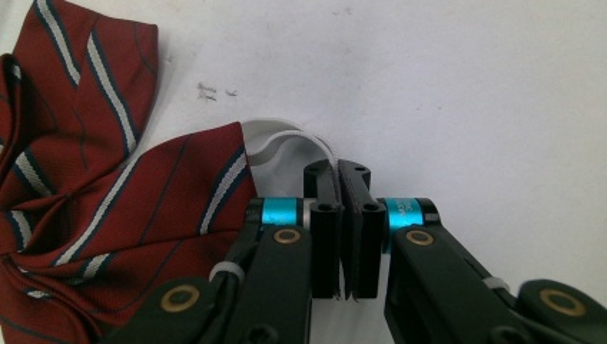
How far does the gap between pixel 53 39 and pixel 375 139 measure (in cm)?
13.1

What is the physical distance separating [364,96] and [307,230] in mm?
60

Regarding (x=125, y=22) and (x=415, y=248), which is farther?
(x=125, y=22)

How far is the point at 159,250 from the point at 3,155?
0.068 m

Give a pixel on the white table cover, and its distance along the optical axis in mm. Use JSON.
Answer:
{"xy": [465, 86], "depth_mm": 107}

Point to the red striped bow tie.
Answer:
(100,194)

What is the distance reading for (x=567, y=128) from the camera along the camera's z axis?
0.103m

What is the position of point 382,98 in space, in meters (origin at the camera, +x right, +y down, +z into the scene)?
(0.028, -0.026, 0.110)

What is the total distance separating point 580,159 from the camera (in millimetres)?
102

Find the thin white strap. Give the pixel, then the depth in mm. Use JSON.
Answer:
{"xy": [284, 136], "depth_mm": 111}

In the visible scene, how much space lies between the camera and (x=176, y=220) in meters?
0.100

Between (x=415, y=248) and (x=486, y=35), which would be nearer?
(x=415, y=248)

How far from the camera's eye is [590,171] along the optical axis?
0.333 feet

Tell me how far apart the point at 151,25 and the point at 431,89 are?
4.08 inches

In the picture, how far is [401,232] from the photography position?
0.072m

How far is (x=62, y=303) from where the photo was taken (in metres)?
0.103

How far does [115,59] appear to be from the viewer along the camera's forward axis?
4.56 inches

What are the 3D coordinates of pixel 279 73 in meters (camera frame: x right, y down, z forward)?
(-0.009, -0.036, 0.115)

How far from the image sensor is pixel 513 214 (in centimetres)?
10.4
